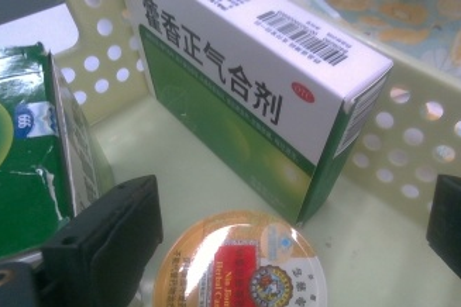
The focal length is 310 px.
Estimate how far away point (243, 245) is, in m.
0.13
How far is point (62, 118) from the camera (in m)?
0.10
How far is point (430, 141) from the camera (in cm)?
13.7
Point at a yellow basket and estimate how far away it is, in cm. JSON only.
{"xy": [440, 130], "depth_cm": 13.1}
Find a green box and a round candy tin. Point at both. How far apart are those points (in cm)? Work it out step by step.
Green box: at (38, 176), depth ~ 8.5 cm
Round candy tin: at (240, 287), depth ~ 12.3 cm
Gap across the image ~ 7.0 cm
Depth gap = 12.3 - 8.5 = 3.8 cm
Straight-line distance = sqrt(gap across the image**2 + depth gap**2) = sqrt(7.0**2 + 3.8**2) = 8.0 cm
